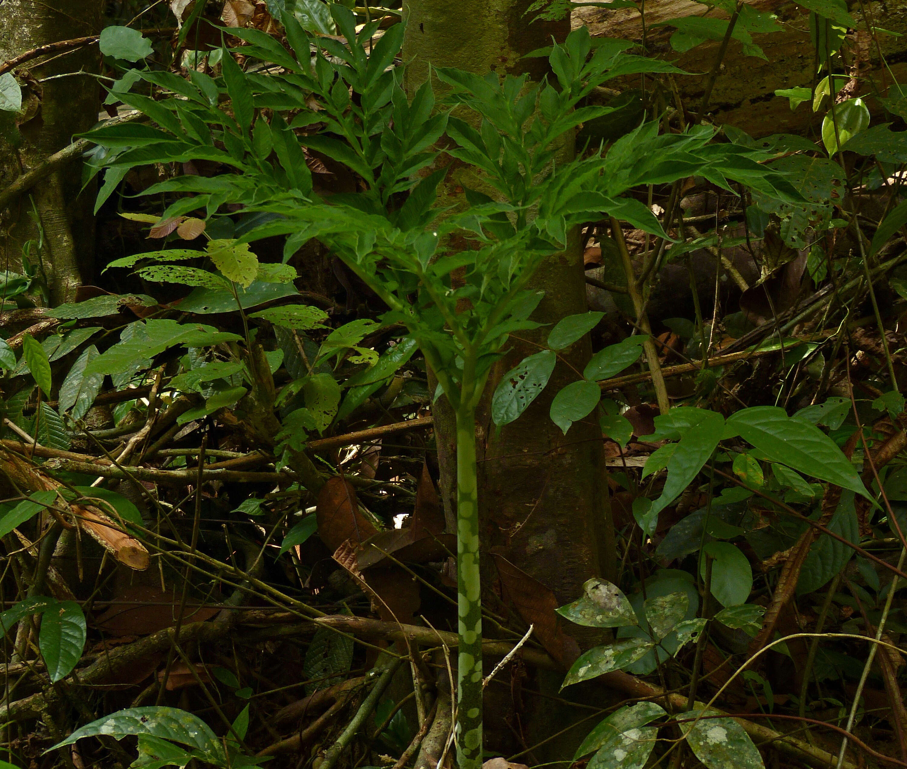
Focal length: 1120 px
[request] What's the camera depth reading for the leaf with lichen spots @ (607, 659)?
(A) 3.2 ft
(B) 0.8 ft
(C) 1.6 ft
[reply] (A)
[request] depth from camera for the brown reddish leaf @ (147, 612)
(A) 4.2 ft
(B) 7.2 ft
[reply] (A)
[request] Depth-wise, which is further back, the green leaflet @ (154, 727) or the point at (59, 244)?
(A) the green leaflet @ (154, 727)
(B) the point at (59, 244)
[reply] (B)
